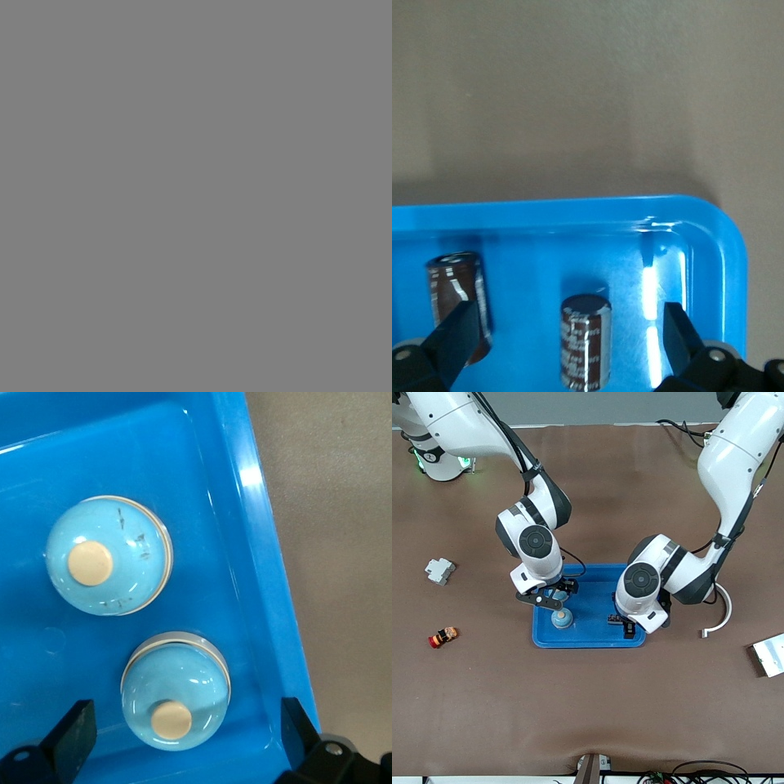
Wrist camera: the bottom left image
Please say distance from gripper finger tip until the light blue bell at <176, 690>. I'd put it at 1.2 centimeters.
